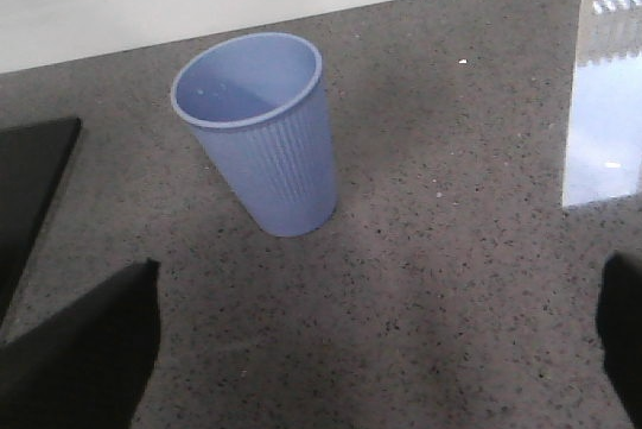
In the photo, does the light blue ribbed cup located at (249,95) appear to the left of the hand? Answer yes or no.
yes

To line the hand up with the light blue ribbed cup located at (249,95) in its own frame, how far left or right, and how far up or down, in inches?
3.1in left and 1.0in down

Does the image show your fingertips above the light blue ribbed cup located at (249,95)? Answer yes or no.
no

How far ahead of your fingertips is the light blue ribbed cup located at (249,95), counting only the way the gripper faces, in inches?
9.5in

